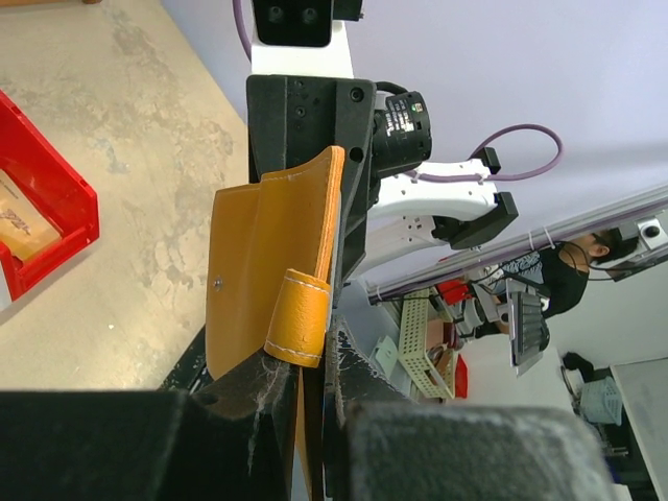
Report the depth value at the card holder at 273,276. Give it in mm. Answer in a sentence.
From where the picture was taken, the card holder at 273,276 is about 140 millimeters away.

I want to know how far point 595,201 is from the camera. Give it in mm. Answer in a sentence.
The camera sees point 595,201 at a depth of 834 millimeters.

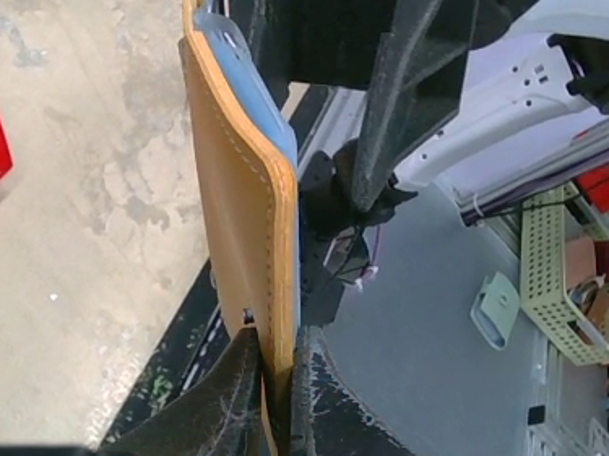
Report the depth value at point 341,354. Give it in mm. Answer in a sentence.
From where the picture was taken, point 341,354 is about 708 millimeters away.

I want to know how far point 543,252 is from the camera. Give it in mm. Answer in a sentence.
The camera sees point 543,252 at a depth of 1057 millimeters.

